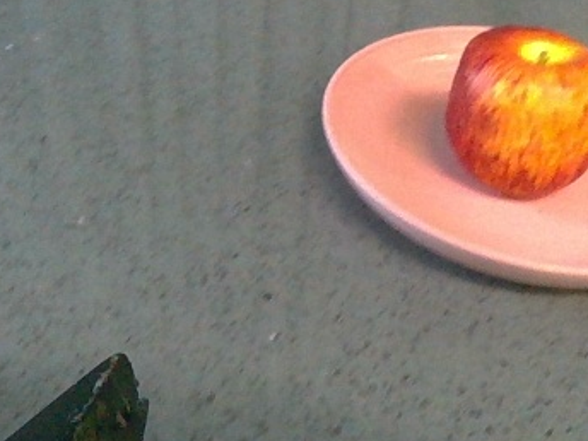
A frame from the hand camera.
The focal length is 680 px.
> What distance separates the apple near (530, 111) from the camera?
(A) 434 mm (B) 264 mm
(B)
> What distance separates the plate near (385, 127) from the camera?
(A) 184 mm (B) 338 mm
(B)
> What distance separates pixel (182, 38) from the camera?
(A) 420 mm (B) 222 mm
(A)
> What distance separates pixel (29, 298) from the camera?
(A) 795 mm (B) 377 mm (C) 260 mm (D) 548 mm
(C)
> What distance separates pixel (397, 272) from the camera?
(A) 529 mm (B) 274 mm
(B)
